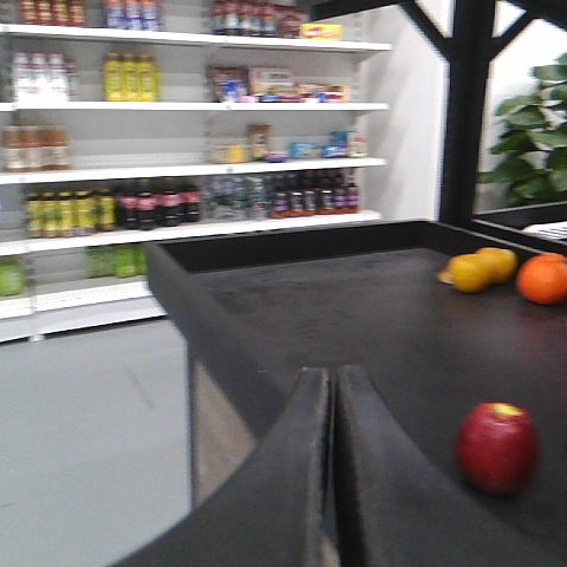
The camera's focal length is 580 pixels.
> Planning a pinch grasp: is the apple at (x=495, y=440) narrower than the 200 mm finger gap? True or false?
true
